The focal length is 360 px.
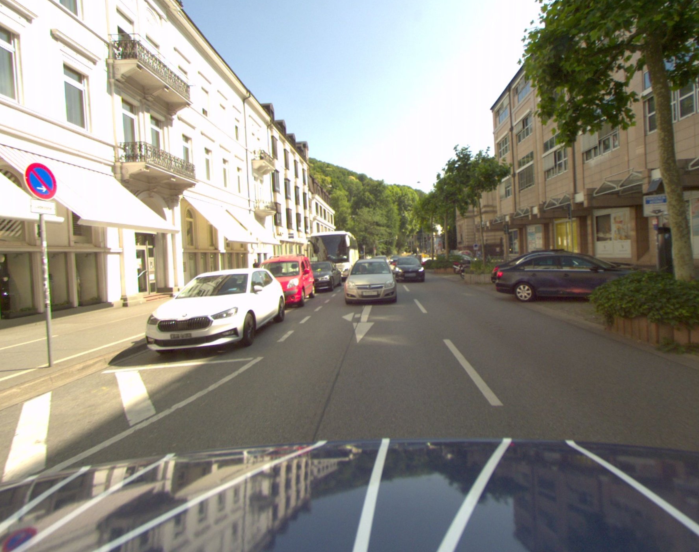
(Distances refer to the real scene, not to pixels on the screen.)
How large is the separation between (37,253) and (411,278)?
52.0 feet

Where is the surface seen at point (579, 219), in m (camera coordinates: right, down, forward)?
(15.65, -3.79, 22.52)

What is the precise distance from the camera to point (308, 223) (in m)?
49.1

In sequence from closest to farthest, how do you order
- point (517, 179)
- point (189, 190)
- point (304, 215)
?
point (189, 190) → point (517, 179) → point (304, 215)

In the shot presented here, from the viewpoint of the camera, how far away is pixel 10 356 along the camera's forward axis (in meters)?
8.16

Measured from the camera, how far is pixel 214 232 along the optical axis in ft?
76.0

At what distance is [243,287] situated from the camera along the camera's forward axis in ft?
27.7

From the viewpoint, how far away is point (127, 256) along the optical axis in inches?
595

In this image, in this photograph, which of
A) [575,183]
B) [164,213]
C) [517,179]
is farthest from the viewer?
[517,179]

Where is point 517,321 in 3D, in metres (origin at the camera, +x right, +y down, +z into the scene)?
(4.11, 1.11, 8.34)

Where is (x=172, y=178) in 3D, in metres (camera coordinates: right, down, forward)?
(-7.54, -4.31, 16.43)

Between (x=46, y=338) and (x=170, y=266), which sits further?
(x=170, y=266)

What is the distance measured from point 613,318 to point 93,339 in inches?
447

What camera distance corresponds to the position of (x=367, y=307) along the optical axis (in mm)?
11812

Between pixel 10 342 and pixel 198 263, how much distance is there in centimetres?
1150

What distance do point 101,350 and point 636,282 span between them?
1122 centimetres

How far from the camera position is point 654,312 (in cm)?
513

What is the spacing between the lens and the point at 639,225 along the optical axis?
17.0 meters

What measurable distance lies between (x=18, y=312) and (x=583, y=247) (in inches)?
1092

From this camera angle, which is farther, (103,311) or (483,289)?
(483,289)

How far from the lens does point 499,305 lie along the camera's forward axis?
35.8ft

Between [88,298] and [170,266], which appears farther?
[170,266]

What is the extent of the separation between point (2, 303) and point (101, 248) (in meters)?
3.38
